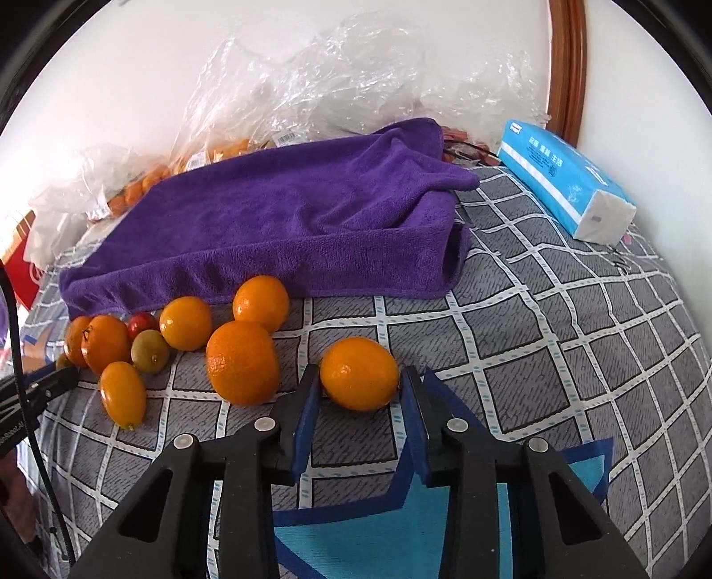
Let me know the depth of point [383, 259].
5.8 inches, roughly.
Please report the distance between the lens and point [353, 303].
6.2 inches, roughly.
Need depth of point [134, 324] from the camera.
5.4 inches or so.
